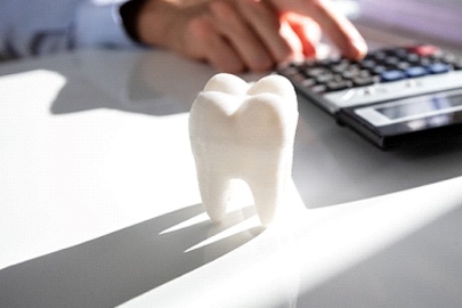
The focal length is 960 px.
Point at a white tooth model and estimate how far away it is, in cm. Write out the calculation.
Pixel: (244, 142)
Endpoints: (244, 81), (261, 223)
Span in the image = sqrt((261 - 244)^2 + (223 - 81)^2) = 143 px
Actual span ≈ 5.2 cm
Distance from the camera = focal length * actual span / span in the image = 960 * 5.2 / 143 = 34.9 cm
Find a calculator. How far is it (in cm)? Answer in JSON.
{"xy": [418, 95], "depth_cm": 46.2}
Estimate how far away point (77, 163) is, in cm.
41.2
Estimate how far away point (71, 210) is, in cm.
37.5
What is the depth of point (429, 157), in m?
0.427
